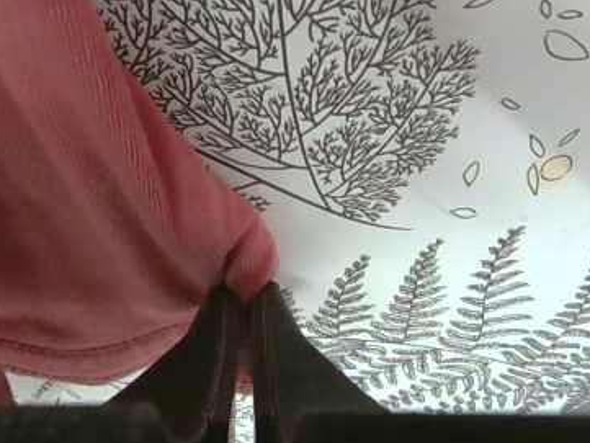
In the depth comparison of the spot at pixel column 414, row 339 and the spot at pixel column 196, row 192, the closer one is the spot at pixel column 196, row 192.
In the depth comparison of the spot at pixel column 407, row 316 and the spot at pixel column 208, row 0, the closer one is the spot at pixel column 208, row 0.
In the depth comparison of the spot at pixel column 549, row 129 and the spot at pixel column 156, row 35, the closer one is the spot at pixel column 156, row 35.
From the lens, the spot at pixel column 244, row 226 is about 13.2 cm away.
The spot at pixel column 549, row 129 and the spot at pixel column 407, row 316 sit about 6.6 cm from each other.
